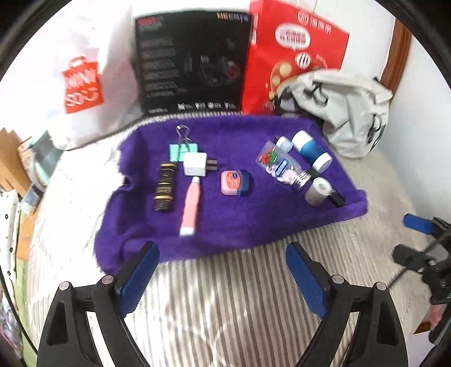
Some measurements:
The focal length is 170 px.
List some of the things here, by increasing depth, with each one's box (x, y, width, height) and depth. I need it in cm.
pink tube: [179, 176, 22, 60], 18.6 cm
white tape roll: [305, 178, 27, 28], 20.8 cm
purple towel: [94, 116, 273, 158], 21.8 cm
white power adapter: [183, 152, 35, 25], 22.1 cm
white plastic bag: [289, 69, 104, 89], 22.5 cm
clear plastic bottle: [256, 141, 54, 51], 23.1 cm
blue white bottle: [292, 130, 41, 43], 24.1 cm
teal binder clip: [169, 125, 29, 37], 24.7 cm

